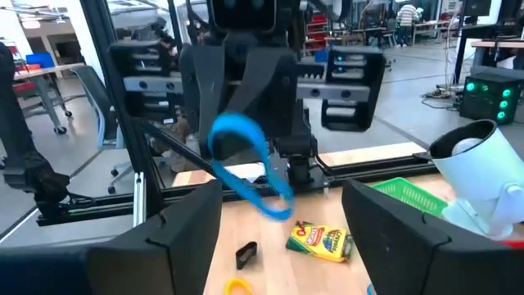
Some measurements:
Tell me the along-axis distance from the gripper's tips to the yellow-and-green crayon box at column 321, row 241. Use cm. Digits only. 29.6
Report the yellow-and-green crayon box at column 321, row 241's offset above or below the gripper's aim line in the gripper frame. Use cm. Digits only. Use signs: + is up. -27.5
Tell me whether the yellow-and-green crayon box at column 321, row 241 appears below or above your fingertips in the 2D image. below
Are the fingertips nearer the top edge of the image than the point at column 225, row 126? no
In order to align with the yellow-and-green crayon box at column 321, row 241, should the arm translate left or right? right
